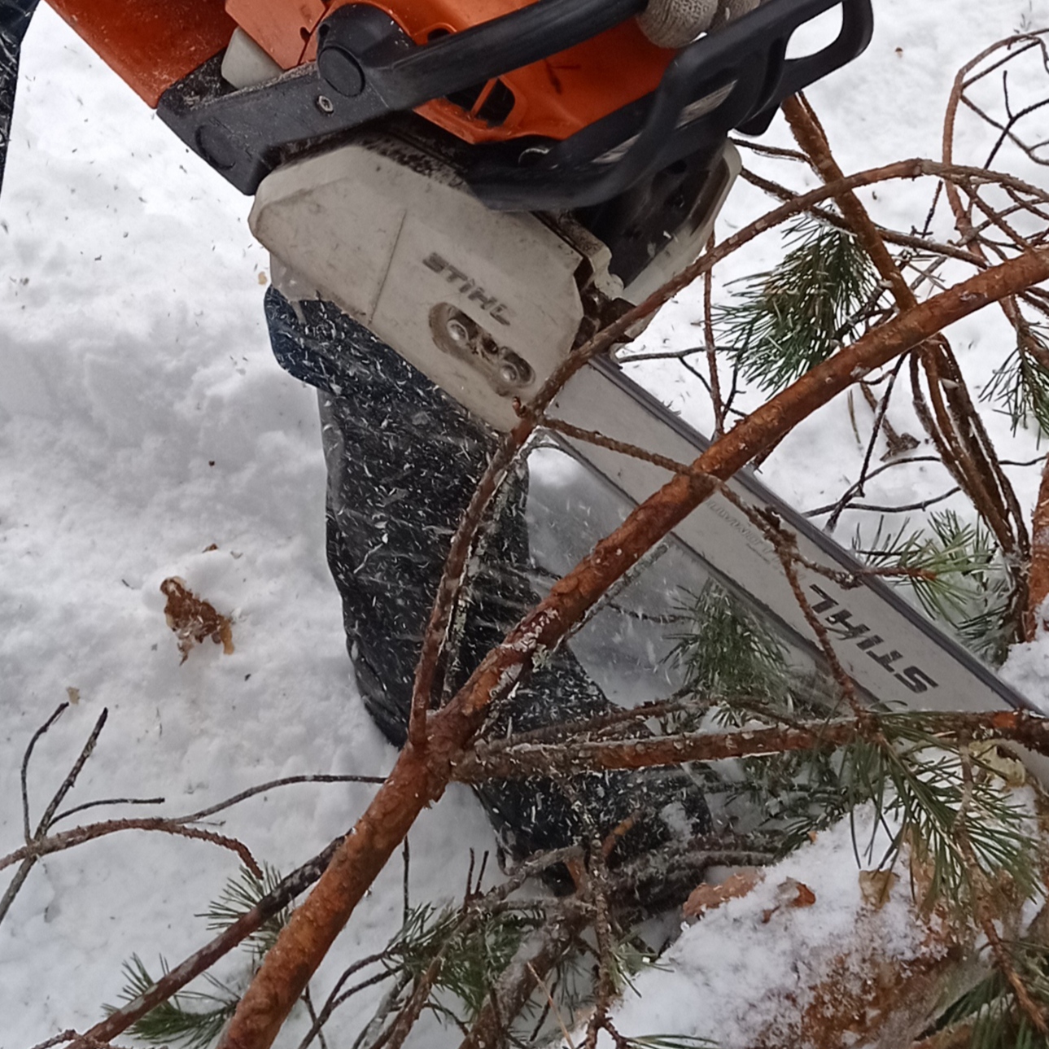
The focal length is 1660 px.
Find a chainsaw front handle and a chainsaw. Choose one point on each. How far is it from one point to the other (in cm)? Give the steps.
Chainsaw front handle: pixel (499, 50), depth ~ 62.8 cm
Chainsaw: pixel (515, 193), depth ~ 65.7 cm
Offset in the image plane ~ 4.9 cm
Depth offset = 65.7 - 62.8 = 2.9 cm
Total distance = sqrt(offset in the image plane**2 + depth offset**2) = sqrt(4.9**2 + 2.9**2) = 5.7 cm
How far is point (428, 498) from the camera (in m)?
1.017
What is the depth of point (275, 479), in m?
1.230
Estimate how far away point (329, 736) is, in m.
1.112
